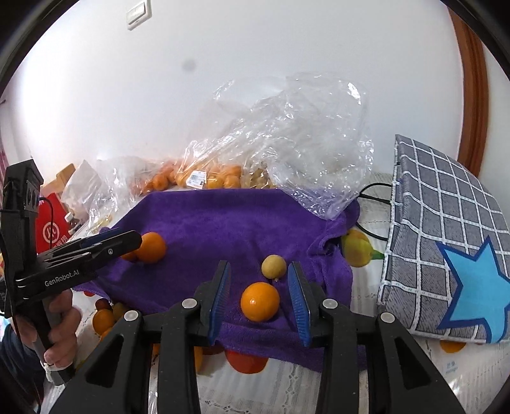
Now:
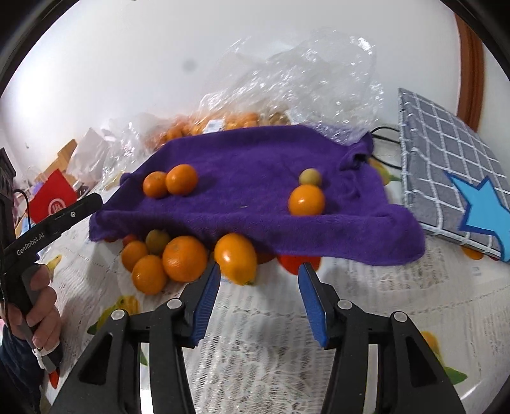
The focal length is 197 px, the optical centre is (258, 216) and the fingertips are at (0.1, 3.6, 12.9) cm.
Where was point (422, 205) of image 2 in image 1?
[398, 303]
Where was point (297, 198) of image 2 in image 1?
[249, 298]
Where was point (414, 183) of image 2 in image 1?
[395, 271]
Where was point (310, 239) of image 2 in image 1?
[257, 344]
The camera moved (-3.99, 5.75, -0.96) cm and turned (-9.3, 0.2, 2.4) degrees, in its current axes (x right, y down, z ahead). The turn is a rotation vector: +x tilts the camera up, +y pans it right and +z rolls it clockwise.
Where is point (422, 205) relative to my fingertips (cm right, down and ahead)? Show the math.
Same point in image 1: (398, 303)
Lens distortion: too large to triangulate
Depth ≈ 14.1 cm
Right of the camera ≈ 15.9 cm
Down from the camera ≈ -1.0 cm
Offset = (right, down, depth) − fingertips = (15.9, -1.0, 14.1) − (0.1, 3.6, 12.9) = (15.8, -4.6, 1.2) cm
Between the fingers? no
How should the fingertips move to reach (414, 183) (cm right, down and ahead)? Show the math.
Same point in image 1: (395, 271)
Lens distortion: too large to triangulate
Depth ≈ 16.6 cm
Right of the camera ≈ 17.4 cm
Down from the camera ≈ -3.6 cm
Offset = (right, down, depth) − fingertips = (17.4, -3.6, 16.6) − (0.1, 3.6, 12.9) = (17.3, -7.2, 3.7) cm
Between the fingers? no
